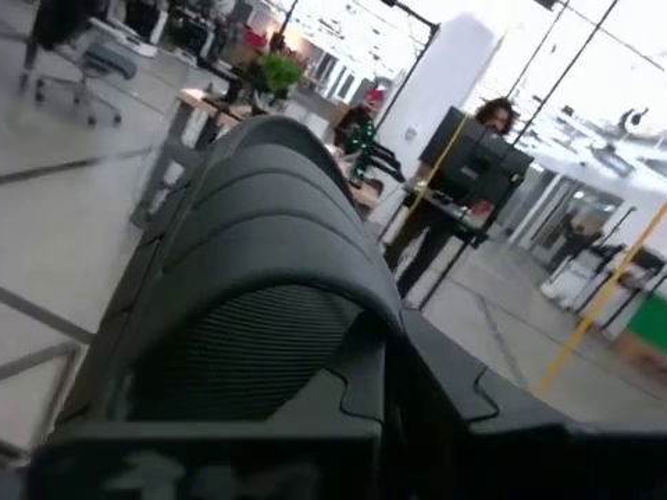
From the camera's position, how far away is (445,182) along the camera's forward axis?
2722mm

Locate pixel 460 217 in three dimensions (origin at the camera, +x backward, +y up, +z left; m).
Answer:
(-2.729, 0.198, -0.777)

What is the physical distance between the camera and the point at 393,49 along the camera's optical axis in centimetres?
321.7

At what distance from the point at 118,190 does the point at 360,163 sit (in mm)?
1535

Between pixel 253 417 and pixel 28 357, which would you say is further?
pixel 28 357

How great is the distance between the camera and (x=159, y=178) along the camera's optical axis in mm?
2613

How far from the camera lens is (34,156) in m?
2.666

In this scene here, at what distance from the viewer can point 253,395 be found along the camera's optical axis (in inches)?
4.89

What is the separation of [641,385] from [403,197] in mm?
3898

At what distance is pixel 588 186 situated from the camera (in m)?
5.046

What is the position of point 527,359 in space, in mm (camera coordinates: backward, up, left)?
(-3958, -976, -1733)

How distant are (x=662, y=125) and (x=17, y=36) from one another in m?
5.532

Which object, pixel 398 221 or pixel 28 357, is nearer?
pixel 28 357

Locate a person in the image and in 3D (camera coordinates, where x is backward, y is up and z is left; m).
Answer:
(418, 240), at (-3.124, 0.062, -0.596)

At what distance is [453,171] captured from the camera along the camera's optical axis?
2680mm

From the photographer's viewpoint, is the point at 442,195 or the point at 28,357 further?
the point at 442,195

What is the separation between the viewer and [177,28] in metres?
4.214

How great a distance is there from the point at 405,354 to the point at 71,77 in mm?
4466
